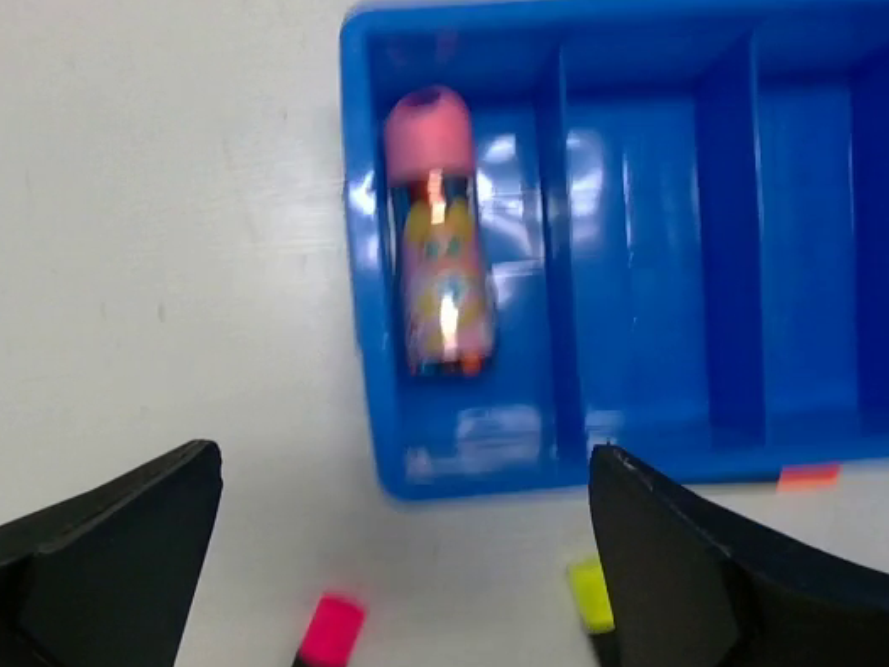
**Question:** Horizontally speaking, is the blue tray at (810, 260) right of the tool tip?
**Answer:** yep

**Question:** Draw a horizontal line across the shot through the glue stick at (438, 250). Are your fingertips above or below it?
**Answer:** The fingertips appear below the glue stick at (438, 250) in the shot.

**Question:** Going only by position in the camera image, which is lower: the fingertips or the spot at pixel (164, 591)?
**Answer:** The spot at pixel (164, 591) is lower in the camera image.

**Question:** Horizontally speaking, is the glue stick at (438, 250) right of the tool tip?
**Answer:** yep

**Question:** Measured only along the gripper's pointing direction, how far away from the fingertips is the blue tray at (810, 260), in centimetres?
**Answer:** The blue tray at (810, 260): 18.7 centimetres.

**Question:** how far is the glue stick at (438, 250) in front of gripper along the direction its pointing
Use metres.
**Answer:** Around 0.153 metres forward.

